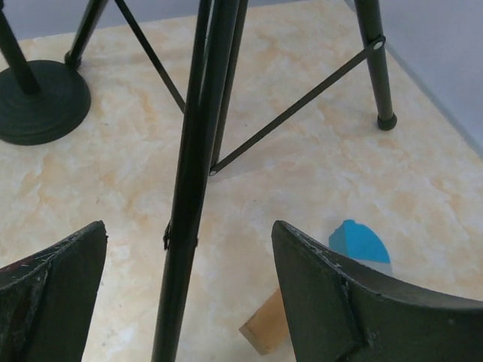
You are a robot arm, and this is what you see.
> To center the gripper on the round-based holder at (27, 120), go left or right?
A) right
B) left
B) left
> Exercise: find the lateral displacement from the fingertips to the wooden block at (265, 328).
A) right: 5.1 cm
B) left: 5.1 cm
A) right: 5.1 cm
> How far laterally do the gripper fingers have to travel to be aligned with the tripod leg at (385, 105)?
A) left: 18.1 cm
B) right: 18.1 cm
B) right: 18.1 cm
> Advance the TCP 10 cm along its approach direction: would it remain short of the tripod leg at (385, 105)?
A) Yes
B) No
A) Yes
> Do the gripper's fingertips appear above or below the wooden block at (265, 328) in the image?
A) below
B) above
B) above
